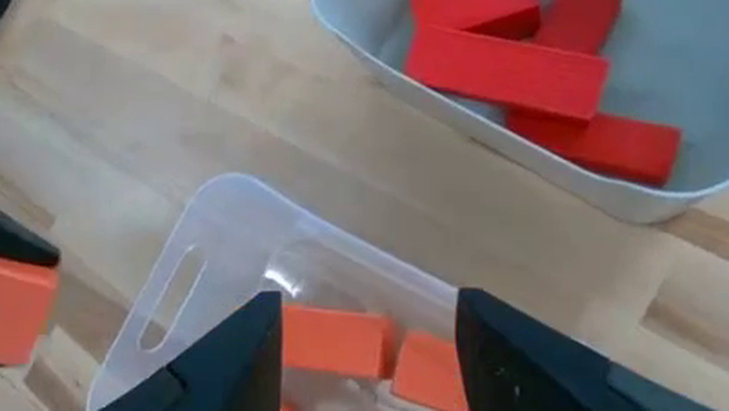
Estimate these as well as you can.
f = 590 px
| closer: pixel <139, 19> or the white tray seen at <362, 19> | the white tray seen at <362, 19> |
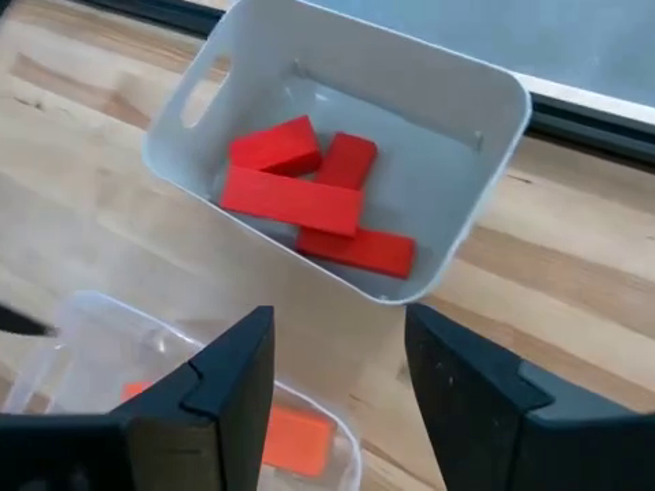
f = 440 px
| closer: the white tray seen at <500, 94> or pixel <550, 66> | the white tray seen at <500, 94> |
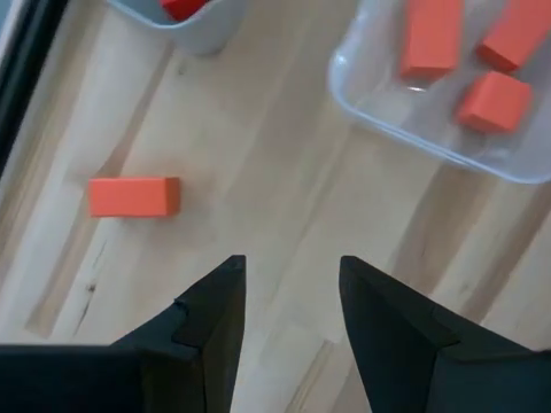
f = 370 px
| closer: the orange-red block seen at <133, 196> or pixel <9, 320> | the orange-red block seen at <133, 196> |
